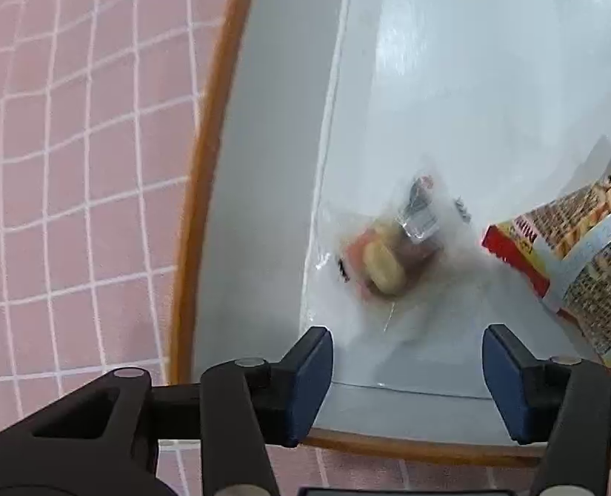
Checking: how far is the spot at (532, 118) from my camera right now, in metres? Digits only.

0.24

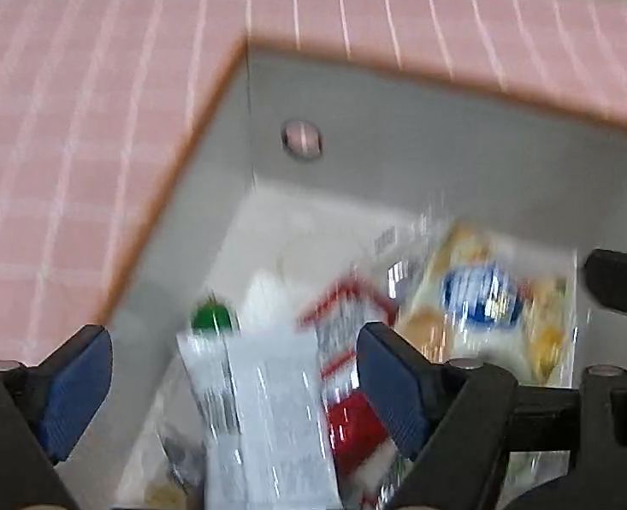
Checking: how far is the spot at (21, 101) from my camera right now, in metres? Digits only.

0.41

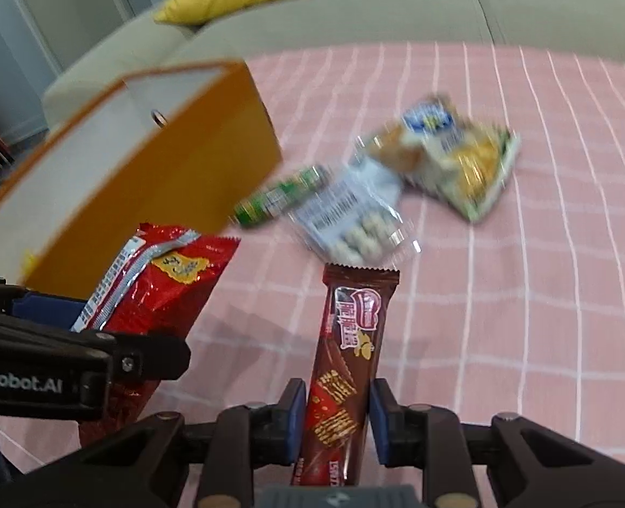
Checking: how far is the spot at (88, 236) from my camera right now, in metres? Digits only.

0.24

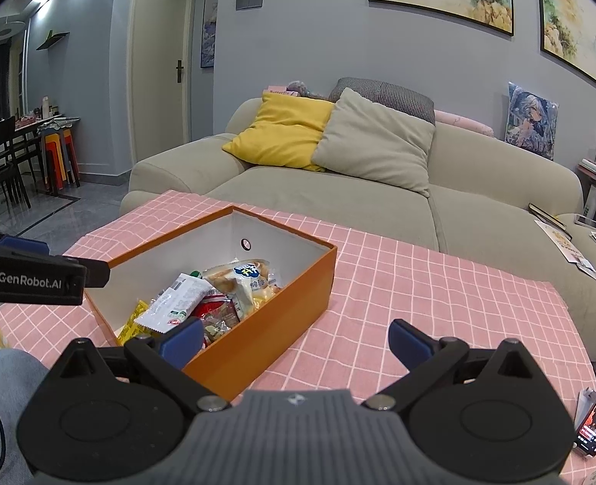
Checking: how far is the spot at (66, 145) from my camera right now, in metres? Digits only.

1.77

